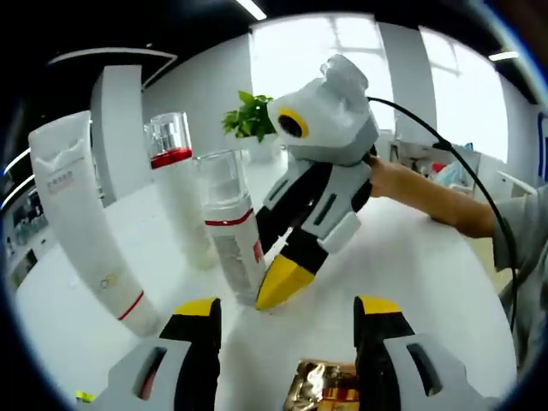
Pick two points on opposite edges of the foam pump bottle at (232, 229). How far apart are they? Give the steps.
Actual size ~ 3.2 cm
Edge pixels: (210, 235), (256, 224)
Apparent size = sqrt((256 - 210)**2 + (235 - 224)**2) = 47 px
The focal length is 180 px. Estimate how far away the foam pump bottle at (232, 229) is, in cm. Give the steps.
Distance from the camera = focal length * actual size / apparent size = 180 * 3.2 / 47 = 12.3 cm
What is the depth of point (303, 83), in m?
1.73
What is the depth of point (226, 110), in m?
2.03
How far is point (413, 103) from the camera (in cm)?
140.3
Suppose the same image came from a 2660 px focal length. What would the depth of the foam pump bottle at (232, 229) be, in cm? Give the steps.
Distance from the camera = focal length * actual size / apparent size = 2660 * 3.2 / 47 = 181.1 cm
